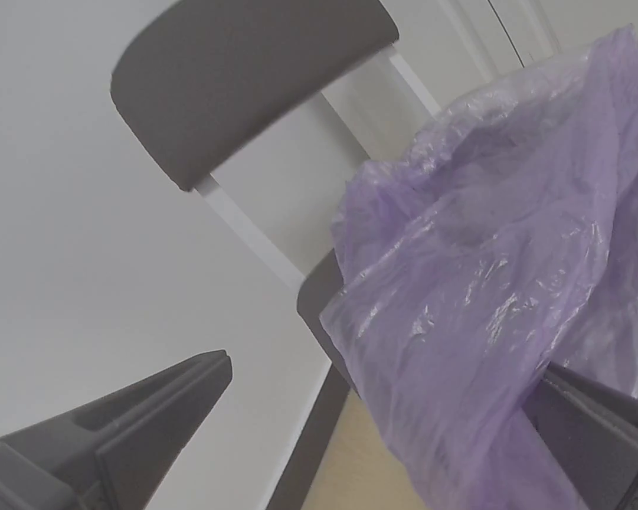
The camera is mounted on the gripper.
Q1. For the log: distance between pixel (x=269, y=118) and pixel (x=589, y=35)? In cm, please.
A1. Around 53.9 centimetres.

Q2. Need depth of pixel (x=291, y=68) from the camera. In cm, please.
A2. 33.5 centimetres from the camera.

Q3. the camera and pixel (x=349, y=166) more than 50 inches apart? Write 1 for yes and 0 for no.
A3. 0

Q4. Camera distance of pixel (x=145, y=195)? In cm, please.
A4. Roughly 57.0 centimetres from the viewpoint.

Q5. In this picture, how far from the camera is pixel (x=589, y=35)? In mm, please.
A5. About 297 millimetres from the camera.

